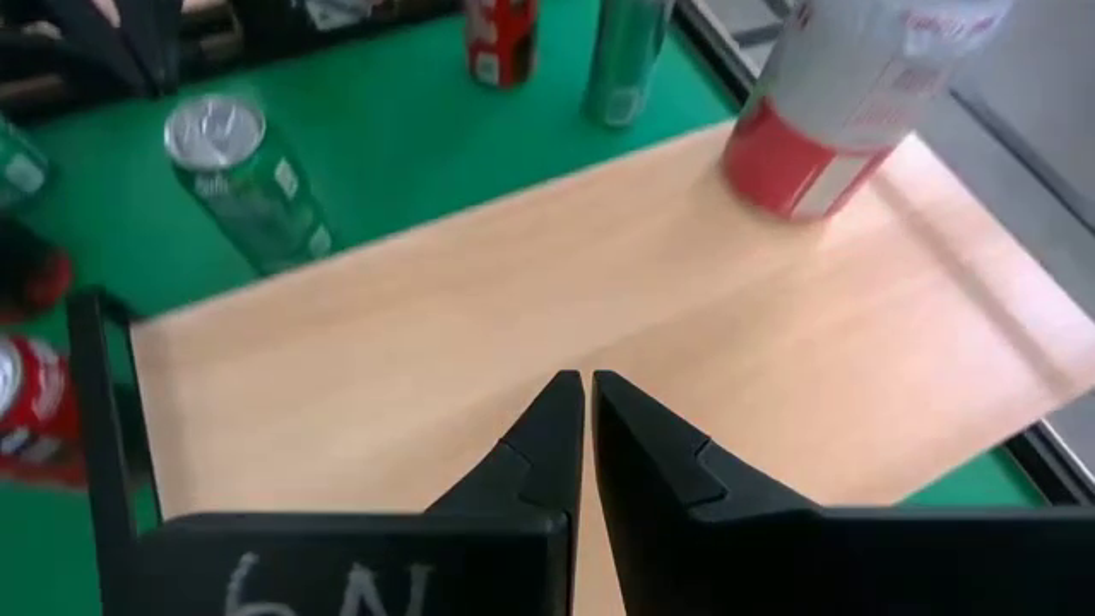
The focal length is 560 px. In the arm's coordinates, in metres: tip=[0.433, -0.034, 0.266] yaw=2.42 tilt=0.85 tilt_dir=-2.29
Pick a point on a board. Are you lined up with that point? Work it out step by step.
Board: pixel (567, 308)
Where the gripper would land if lowered straight down: (564, 499)
Gap right in the image ≈ 0.003 m
Gap up in the image ≈ 0.084 m
Image right, in the arm's axes = (cos(yaw), sin(yaw)) = (cos(2.42), sin(2.42)) = (-0.751, 0.661)
Image up, in the arm's axes = (-sin(yaw), cos(yaw)) = (-0.661, -0.751)
Move = gap right × image right + gap up × image up = 0.003 × (-0.751, 0.661) + 0.084 × (-0.661, -0.751) = (-0.058, -0.061) m
Target = tip + move = (0.433, -0.034) + (-0.058, -0.061) = (0.375, -0.095) m
Length of the move = √((-0.058)² + (-0.061)²) = 0.084 m
Lined up (within 0.02 m)? 0.084 ≥ 0.02, so no
